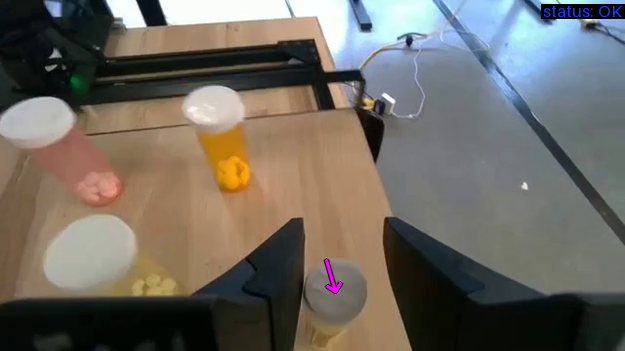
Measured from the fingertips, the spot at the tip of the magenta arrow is 2.3 centimeters away.
